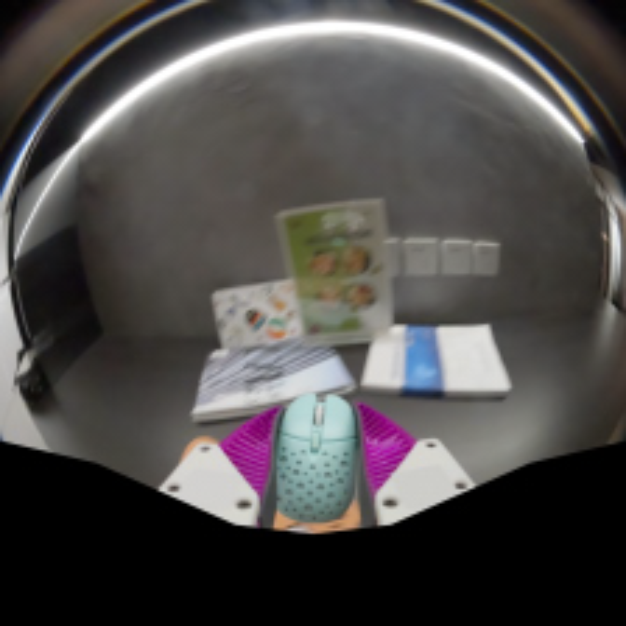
From the camera's view, which side of the blue-banded book faces away from the picture card at (336, 272), right or left, so a sideways reach there won't hit the picture card at (336, 272)?
[A] right [B] left
Answer: A
If some code reports x(the blue-banded book) > x(the striped notebook) for this photo, which way across the image, left or right, does its x-axis run?
[A] right [B] left
Answer: A
